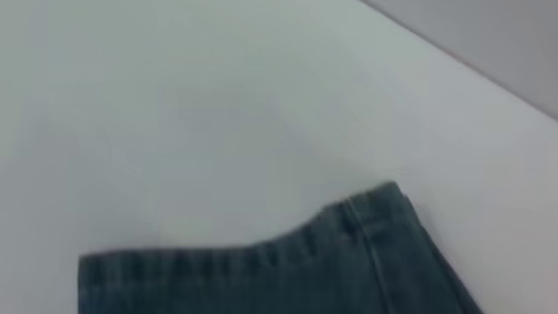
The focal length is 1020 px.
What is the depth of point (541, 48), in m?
0.483
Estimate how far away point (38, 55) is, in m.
0.664
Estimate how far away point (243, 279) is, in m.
0.512
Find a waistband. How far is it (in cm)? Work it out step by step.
Location: (379, 207)
Edges: (79, 288), (411, 208)
Span in pixels = √((411 - 79)² + (288 - 208)²) = 342 px
True span ≈ 17.4 cm
Distance = focal length · true span / span in pixels = 1020 · 17.4 / 342 = 51.9 cm
